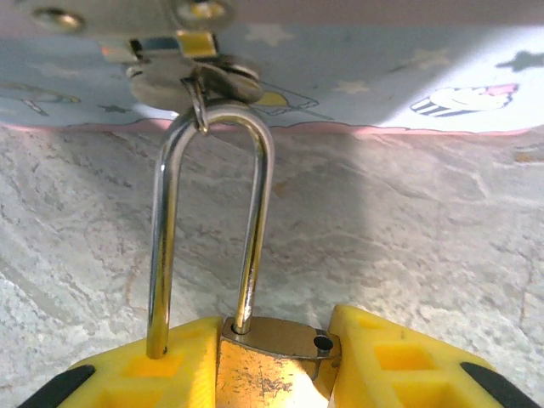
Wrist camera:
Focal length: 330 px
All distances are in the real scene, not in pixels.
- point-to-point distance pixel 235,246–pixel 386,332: 47 mm
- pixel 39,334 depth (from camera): 106 mm
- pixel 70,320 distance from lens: 105 mm
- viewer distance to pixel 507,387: 56 mm
